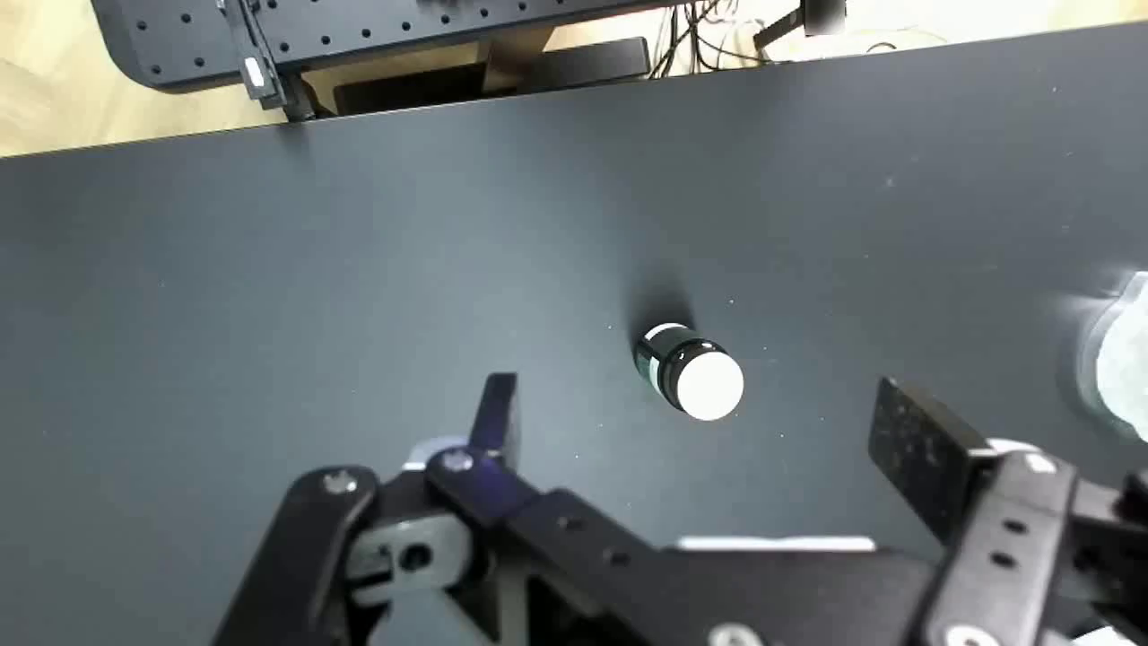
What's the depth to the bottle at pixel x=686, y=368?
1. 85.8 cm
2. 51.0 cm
2
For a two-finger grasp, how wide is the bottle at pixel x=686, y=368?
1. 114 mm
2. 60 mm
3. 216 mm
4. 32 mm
2
